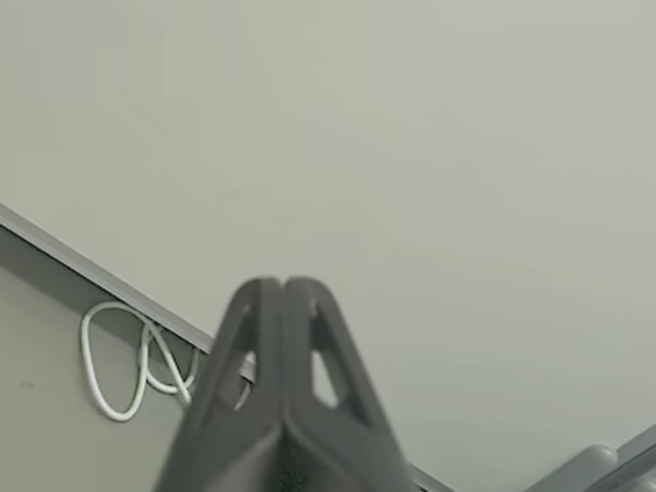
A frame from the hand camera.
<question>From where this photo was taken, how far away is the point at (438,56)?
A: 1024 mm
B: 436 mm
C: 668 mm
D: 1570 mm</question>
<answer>C</answer>
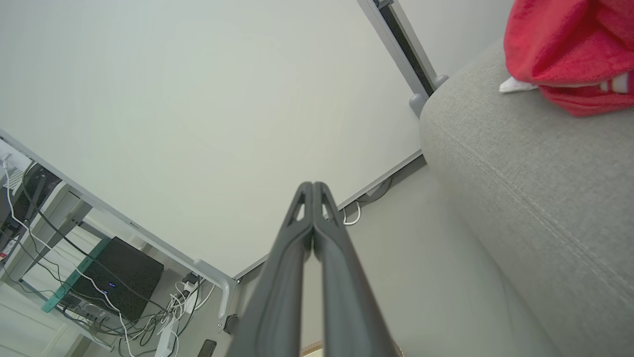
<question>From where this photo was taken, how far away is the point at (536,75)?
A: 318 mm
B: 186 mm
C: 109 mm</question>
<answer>B</answer>
